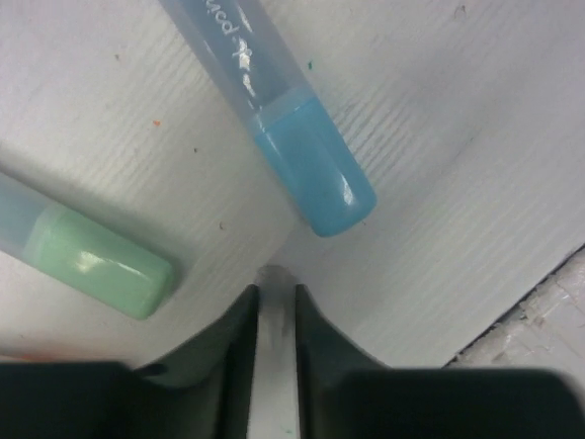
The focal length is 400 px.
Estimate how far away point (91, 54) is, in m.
0.120
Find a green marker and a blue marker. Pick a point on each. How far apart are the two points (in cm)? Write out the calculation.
Green marker: at (7, 214), depth ≈ 12.1 cm
Blue marker: at (232, 34), depth ≈ 10.7 cm
Offset across the image ≈ 8.7 cm
Depth offset = 12.1 - 10.7 = 1.4 cm
Straight-line distance = √(offset across the image² + depth offset²) = √(8.7² + 1.4²) = 8.8 cm
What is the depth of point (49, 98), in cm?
12.4
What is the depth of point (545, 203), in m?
0.143
